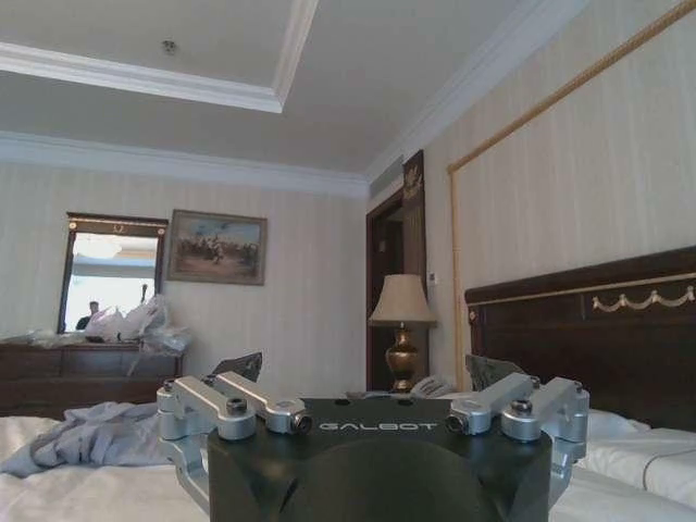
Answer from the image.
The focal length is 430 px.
spatial distance the point at (33, 161) to the point at (297, 293) (m): 2.35
spatial distance the point at (273, 338) to the point at (123, 493) (m): 2.83
spatial distance the point at (432, 321) to the point at (159, 104) (m): 2.31
measured depth of the point at (159, 104) (m): 2.88
